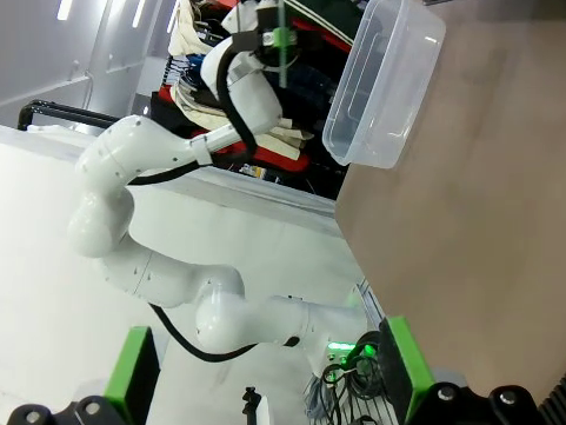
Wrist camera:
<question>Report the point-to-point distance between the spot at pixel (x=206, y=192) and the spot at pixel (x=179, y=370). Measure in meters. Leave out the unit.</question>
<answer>1.04</answer>
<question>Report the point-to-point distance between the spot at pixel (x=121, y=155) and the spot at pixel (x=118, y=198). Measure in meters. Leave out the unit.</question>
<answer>0.09</answer>
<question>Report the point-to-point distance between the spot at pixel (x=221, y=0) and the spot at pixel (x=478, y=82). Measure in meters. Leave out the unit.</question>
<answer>1.45</answer>
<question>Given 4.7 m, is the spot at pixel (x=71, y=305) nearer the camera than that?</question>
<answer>Yes.</answer>
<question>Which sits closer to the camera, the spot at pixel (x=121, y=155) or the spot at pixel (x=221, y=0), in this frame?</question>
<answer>spot at pixel (x=121, y=155)</answer>
